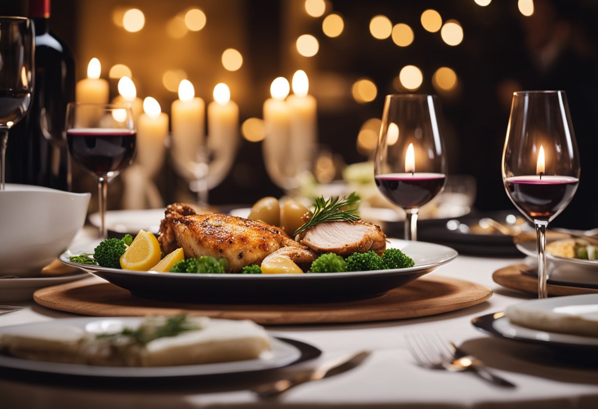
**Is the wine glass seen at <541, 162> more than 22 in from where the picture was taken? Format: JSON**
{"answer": true}

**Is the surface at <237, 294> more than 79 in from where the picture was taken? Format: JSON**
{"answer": false}

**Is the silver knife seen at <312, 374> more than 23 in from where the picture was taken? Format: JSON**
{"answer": true}

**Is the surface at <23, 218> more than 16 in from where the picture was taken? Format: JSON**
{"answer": true}

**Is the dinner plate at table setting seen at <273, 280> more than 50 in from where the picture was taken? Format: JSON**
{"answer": false}

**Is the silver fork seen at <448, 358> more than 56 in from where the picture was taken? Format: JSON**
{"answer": false}

